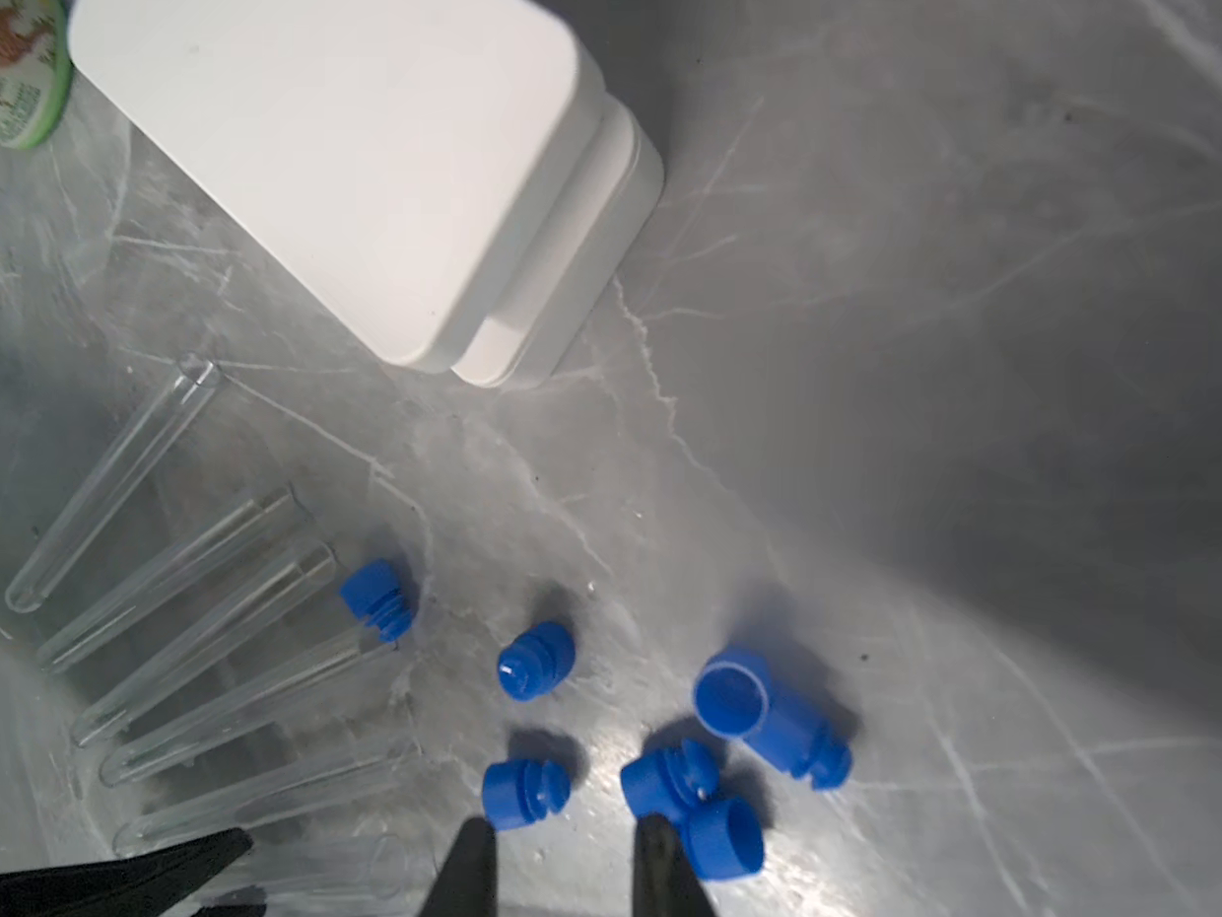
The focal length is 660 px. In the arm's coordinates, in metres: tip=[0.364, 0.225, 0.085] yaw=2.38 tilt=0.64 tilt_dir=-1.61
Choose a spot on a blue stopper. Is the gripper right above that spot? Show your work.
Blue stopper: at (524, 789)
Going straight down, the gripper lands at: (682, 700)
Error right in the image ≈ -0.037 m
Error up in the image ≈ -0.023 m
Image right, in the arm's axes = (cos(yaw), sin(yaw)) = (cos(2.38), sin(2.38)) = (-0.724, 0.690)
Image up, in the arm's axes = (-sin(yaw), cos(yaw)) = (-0.690, -0.724)
Move = error right · image right + error up · image up = -0.037 · (-0.724, 0.690) + (-0.023) · (-0.690, -0.724) = (0.043, -0.009) m
Goal = tip + move = (0.364, 0.225) + (0.043, -0.009) = (0.407, 0.216) m
Length of the move = √(0.043² + (-0.009)²) = 0.044 m
Lined up (within 0.02 m)? 0.044 ≥ 0.02, so no
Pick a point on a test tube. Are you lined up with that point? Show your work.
Test tube: at (156, 423)
Going straight down, the gripper lands at: (682, 700)
Error right in the image ≈ -0.198 m
Error up in the image ≈ 0.068 m
Image right, in the arm's axes = (cos(yaw), sin(yaw)) = (cos(2.38), sin(2.38)) = (-0.724, 0.690)
Image up, in the arm's axes = (-sin(yaw), cos(yaw)) = (-0.690, -0.724)
Move = error right · image right + error up · image up = -0.198 · (-0.724, 0.690) + 0.068 · (-0.690, -0.724) = (0.096, -0.186) m
Goal = tip + move = (0.364, 0.225) + (0.096, -0.186) = (0.460, 0.039) m
Length of the move = √(0.096² + (-0.186)²) = 0.209 m
Lined up (within 0.02 m)? 0.209 ≥ 0.02, so no
